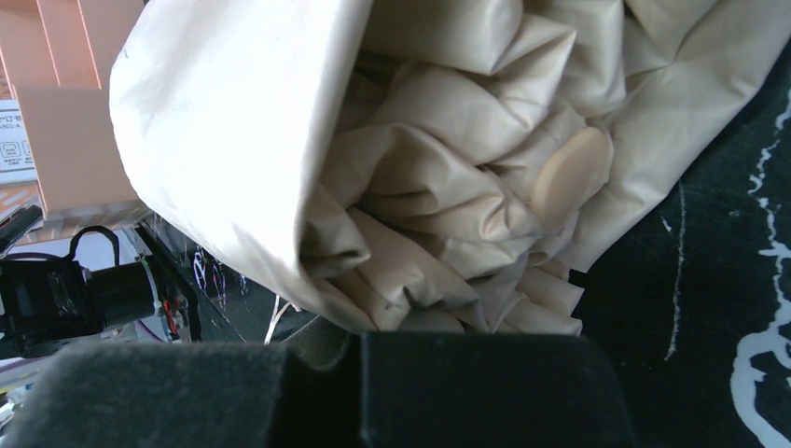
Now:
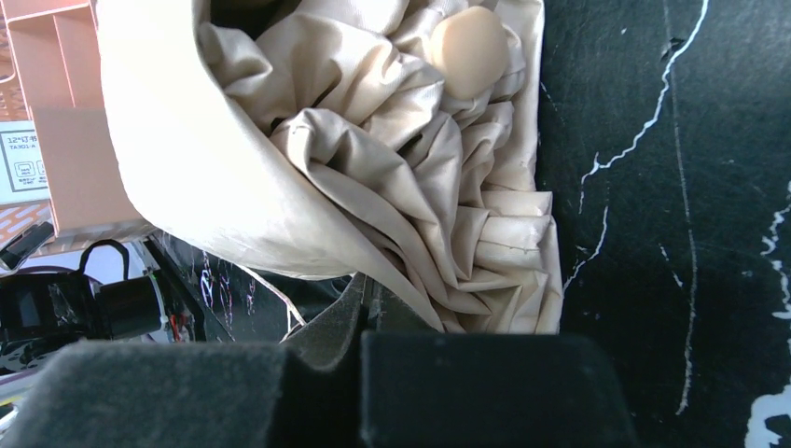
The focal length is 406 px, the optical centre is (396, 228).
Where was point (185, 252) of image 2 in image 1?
[177, 237]
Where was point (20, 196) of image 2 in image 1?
[5, 177]
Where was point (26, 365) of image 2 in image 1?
[20, 354]
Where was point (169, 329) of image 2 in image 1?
[163, 315]
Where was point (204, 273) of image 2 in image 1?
[197, 256]
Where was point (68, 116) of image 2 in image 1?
[53, 94]
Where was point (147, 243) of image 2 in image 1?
[139, 229]
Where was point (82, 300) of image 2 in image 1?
[75, 288]
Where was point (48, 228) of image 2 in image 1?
[36, 211]
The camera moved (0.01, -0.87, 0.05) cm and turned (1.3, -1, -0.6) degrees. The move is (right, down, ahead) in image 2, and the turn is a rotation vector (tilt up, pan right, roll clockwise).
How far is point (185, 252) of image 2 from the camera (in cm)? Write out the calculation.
In image 1: (177, 237)
Lens distortion: small
Corrected for the turn = (177, 237) rotated by (-1.3, 1, 0.6) degrees = (186, 244)
Disparity in y = 244 - 252 = -8 px, too small to triangulate
Estimated depth ≈ 37.7 cm
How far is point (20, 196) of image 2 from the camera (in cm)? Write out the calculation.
In image 1: (5, 177)
Lens distortion: small
Corrected for the turn = (5, 177) rotated by (-1.3, 1, 0.6) degrees = (20, 183)
Disparity in y = 183 - 196 = -13 px
Pixels from centre = 183 - 228 = -45 px
Depth = (focal length × move down - pixels from centre × move ahead) / disparity = (406 × (-0.87) - (-45) × 0.05) / (-13) = (-353.22 - (-2.25)) / (-13) = -350.97 / (-13) = 27.0 cm
